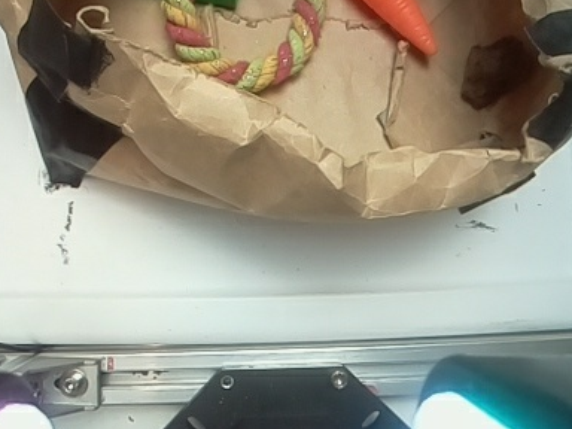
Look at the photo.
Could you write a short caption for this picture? A crumpled brown paper bag patched with black tape holds a few colorful items on a white surface.
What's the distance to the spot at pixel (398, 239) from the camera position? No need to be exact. About 289 mm.
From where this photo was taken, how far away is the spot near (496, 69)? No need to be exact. I'd estimate 284 mm.
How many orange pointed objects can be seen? One
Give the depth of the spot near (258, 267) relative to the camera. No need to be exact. Roughly 279 mm.
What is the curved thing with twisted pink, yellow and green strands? A braided rope ring
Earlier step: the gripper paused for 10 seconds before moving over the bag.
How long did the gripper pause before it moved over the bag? The gripper paused for 10 seconds.
